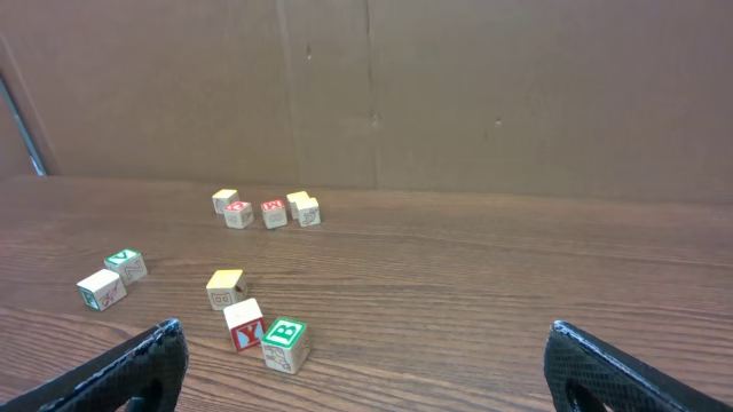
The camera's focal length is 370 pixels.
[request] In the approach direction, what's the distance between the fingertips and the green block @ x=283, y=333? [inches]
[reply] 6.6 inches.
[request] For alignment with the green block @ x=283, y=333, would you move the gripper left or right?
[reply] Left.
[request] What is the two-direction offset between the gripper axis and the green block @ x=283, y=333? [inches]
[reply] 2.7 inches to the left, 6.3 inches down.
